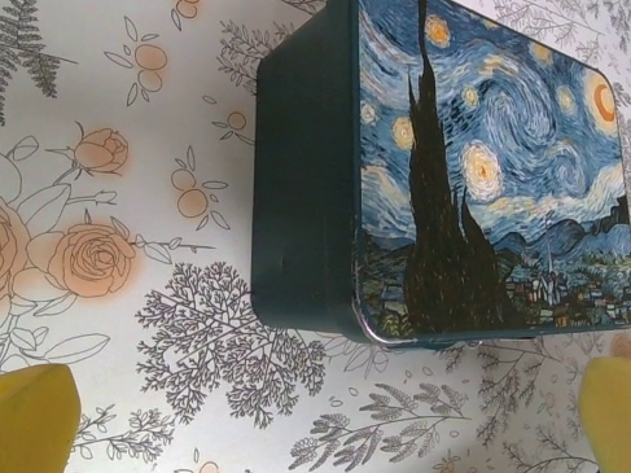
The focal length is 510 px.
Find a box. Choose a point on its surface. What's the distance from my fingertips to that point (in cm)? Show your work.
Where the fingertips would meet: at (327, 383), depth ≈ 9.4 cm
Box: at (482, 160), depth ≈ 19.1 cm
Ahead = object depth - fingertip depth = 19.1 - 9.4 = 9.7 cm
Right of the fingertips ≈ 6.0 cm
Down from the fingertips ≈ -4.9 cm
Straight-line distance = √(ahead² + right² + down²) = √(9.7² + 6.0² + (-4.9)²) = 12.4 cm
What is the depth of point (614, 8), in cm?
45.8
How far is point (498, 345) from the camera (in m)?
0.29
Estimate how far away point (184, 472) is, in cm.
18.3
